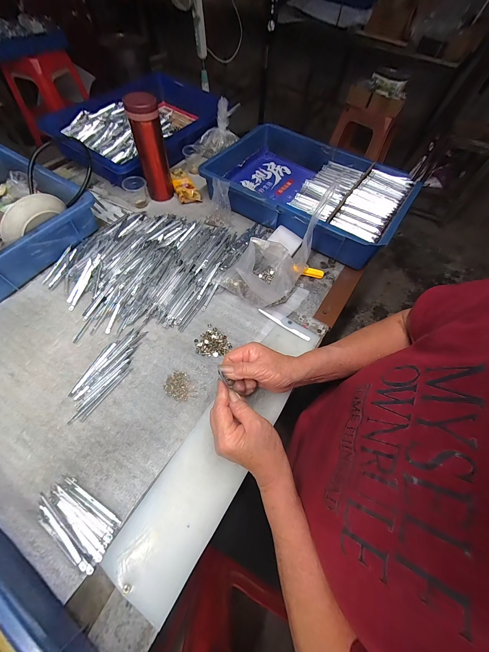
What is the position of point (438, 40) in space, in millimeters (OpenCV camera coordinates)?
(814, -1201, 1022)

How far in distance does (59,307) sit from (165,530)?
387 millimetres

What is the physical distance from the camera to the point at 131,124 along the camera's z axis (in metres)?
0.449

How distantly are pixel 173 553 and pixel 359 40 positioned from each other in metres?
1.927

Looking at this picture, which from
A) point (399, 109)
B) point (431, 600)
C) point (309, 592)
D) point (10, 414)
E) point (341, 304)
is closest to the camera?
point (431, 600)

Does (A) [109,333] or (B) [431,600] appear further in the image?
(A) [109,333]

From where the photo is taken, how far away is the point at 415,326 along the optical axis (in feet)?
0.984

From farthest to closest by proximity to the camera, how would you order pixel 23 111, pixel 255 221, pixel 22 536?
pixel 23 111, pixel 255 221, pixel 22 536

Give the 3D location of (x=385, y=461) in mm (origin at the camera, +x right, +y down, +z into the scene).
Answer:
(117, 112, 202)

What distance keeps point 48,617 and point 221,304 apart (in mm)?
409

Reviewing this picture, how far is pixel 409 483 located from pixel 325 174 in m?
0.631

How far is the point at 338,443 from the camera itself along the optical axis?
0.266m

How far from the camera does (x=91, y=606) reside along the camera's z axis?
0.258 meters

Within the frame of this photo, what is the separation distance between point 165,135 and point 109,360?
0.578 metres

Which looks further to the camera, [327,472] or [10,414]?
[10,414]

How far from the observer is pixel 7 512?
0.284 meters

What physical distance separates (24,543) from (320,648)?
31.6 centimetres

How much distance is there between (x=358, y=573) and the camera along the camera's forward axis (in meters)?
0.183

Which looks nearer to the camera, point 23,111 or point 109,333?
point 109,333

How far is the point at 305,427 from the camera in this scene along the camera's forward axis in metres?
0.372

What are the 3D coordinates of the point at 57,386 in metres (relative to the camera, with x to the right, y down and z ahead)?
(-0.283, 0.091, 0.368)

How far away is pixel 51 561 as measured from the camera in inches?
10.50

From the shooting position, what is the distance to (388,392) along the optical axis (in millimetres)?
236
